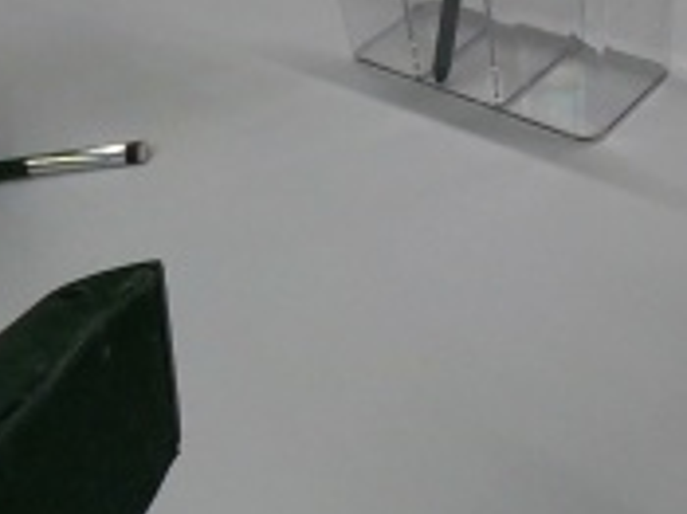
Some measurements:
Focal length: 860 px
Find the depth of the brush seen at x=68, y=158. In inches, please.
14.1 in.
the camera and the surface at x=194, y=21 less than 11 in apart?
No.
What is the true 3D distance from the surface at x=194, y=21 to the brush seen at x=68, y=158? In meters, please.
0.113 m.
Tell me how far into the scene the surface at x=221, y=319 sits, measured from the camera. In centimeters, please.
27.9 cm.
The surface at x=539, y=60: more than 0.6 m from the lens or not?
No.
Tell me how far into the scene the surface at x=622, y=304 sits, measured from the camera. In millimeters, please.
247 mm.
